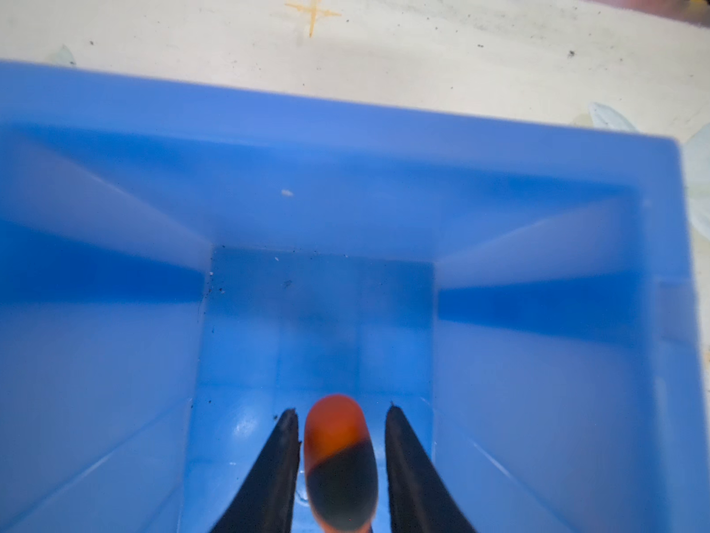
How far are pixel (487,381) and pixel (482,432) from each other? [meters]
0.020 metres.
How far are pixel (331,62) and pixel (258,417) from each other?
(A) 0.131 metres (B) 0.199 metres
B
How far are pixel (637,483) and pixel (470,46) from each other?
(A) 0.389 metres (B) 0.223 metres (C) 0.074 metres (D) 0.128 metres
B
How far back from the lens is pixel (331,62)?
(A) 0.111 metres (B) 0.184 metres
B
